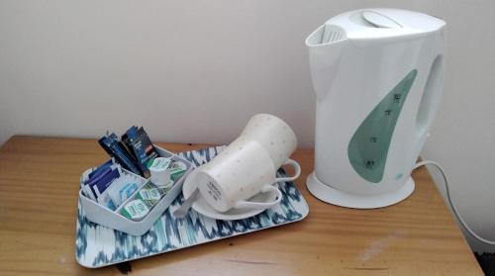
- The electric kettle at (373,102) length (mm)?
= 246
- What would the blue and white patterned tray at (178,230) measure tip to tip (mm)?
= 286
